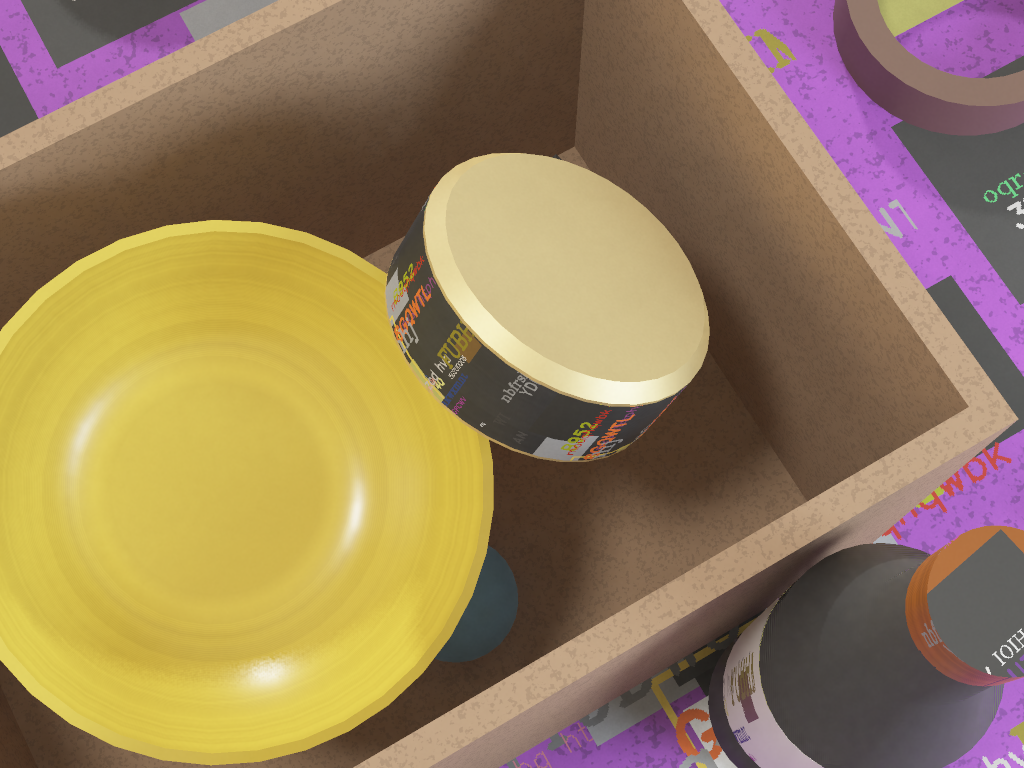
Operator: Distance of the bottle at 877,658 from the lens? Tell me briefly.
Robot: It's 32.2 centimeters away.
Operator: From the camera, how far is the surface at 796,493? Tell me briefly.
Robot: Somewhere near 52.0 centimeters.
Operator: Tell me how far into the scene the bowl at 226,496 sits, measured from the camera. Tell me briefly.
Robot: That's 40.4 centimeters.
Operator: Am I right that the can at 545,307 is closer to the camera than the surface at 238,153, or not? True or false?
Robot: true
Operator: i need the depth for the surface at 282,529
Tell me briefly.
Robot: Approximately 40.9 centimeters.
